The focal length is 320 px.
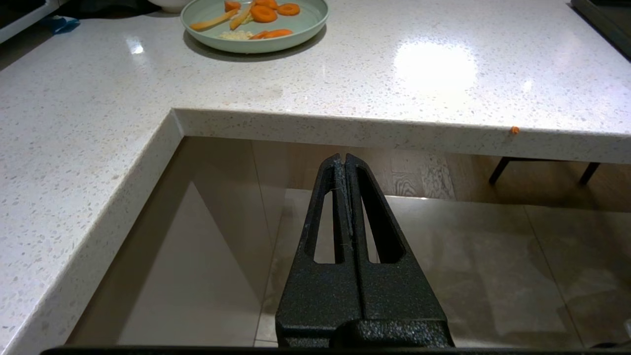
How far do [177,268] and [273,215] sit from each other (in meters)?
0.66

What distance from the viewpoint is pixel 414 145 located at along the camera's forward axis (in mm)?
333

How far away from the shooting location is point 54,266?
20.3 centimetres

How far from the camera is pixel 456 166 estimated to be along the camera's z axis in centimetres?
150.0

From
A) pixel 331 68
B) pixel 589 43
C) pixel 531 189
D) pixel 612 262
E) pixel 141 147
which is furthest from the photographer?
pixel 531 189

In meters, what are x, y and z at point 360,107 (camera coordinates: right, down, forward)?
(0.045, -0.079, 0.327)

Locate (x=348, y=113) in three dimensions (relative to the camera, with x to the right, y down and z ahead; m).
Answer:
(0.032, -0.071, 0.320)

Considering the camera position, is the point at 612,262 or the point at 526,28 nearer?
the point at 526,28

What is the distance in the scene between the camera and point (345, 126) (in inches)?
12.71

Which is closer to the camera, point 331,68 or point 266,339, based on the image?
point 331,68

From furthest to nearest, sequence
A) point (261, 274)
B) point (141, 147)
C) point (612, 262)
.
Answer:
point (612, 262) > point (261, 274) > point (141, 147)

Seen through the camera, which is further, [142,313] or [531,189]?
[531,189]

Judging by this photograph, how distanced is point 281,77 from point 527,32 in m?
0.37

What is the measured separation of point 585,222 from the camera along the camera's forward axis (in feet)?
4.19

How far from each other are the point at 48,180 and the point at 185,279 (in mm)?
213

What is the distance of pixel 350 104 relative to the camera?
1.082 feet

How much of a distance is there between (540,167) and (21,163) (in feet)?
5.84

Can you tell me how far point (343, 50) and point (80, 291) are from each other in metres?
0.38

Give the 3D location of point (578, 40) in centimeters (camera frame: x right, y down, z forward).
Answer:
(36.3, -19.9, 43.7)

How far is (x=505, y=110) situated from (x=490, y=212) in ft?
3.74

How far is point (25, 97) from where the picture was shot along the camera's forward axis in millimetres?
335

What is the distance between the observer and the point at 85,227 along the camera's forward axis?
22.5cm

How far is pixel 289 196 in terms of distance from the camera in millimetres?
1376
